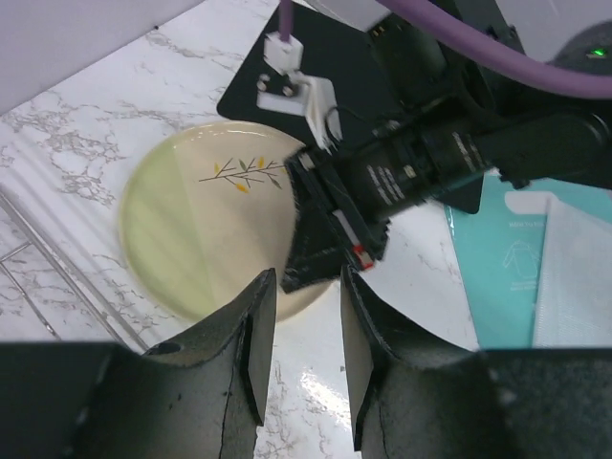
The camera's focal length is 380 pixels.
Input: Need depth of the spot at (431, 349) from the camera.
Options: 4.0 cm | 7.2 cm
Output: 7.2 cm
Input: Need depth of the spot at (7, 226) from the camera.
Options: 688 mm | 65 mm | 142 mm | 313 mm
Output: 313 mm
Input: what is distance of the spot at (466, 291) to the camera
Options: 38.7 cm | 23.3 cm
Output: 38.7 cm
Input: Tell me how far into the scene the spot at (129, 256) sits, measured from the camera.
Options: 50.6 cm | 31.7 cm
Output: 31.7 cm
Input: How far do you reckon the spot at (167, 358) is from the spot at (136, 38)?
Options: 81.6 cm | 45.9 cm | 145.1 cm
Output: 45.9 cm
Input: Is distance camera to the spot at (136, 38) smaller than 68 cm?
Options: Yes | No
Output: Yes
